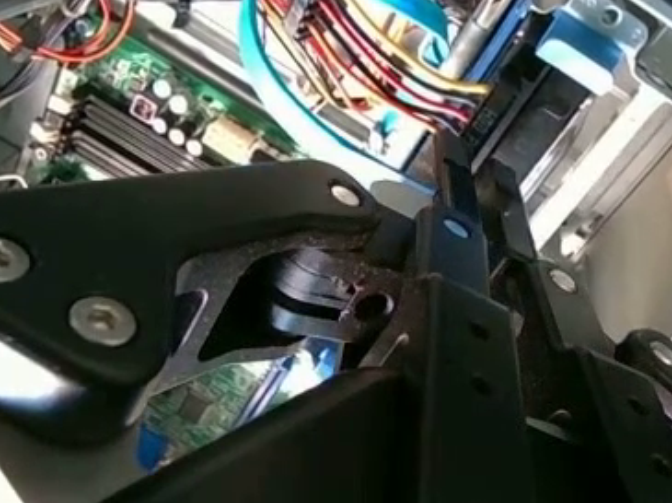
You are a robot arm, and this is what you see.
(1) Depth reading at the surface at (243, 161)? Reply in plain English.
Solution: From the viewpoint of this photo, the surface at (243, 161) is 34 cm away.
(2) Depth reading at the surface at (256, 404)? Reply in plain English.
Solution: From the viewpoint of this photo, the surface at (256, 404) is 42 cm away.
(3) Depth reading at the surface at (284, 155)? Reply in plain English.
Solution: From the viewpoint of this photo, the surface at (284, 155) is 34 cm away.
